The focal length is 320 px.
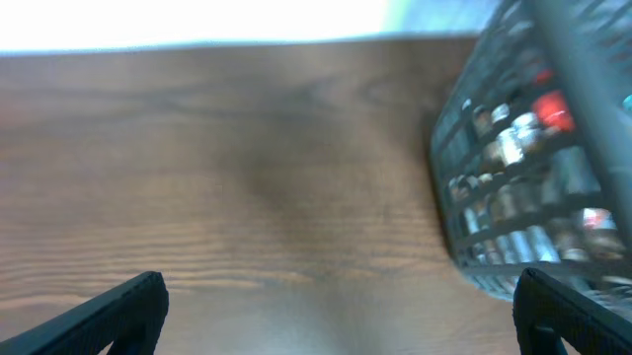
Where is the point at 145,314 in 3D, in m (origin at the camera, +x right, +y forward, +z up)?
(-0.047, 0.086, -0.037)

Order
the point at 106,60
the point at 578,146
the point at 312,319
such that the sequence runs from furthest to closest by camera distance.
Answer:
the point at 106,60, the point at 312,319, the point at 578,146

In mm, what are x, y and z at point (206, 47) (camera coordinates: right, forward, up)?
(-167, 477, 195)

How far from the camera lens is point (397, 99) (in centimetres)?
46.3

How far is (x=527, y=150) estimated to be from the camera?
223 mm

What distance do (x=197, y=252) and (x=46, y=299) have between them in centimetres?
16.8

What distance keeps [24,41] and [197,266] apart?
0.41 metres

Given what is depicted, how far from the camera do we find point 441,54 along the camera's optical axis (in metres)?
0.49

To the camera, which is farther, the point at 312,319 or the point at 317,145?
the point at 317,145

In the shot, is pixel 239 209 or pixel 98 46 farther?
pixel 98 46

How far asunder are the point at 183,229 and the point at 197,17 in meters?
0.29

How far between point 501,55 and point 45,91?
555mm

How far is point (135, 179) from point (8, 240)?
0.503 ft

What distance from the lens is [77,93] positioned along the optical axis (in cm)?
44.2

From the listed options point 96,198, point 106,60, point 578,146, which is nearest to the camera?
point 578,146

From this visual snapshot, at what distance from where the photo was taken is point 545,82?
0.660 feet

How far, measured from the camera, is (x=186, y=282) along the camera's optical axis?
14.44 inches

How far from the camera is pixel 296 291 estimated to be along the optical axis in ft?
1.21

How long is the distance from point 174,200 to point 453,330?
1.202 ft

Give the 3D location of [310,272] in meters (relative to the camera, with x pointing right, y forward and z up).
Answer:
(-0.009, 0.377, -0.111)

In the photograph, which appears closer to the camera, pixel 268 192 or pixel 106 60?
pixel 268 192

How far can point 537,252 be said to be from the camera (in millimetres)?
222

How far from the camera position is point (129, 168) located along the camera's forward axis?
409mm
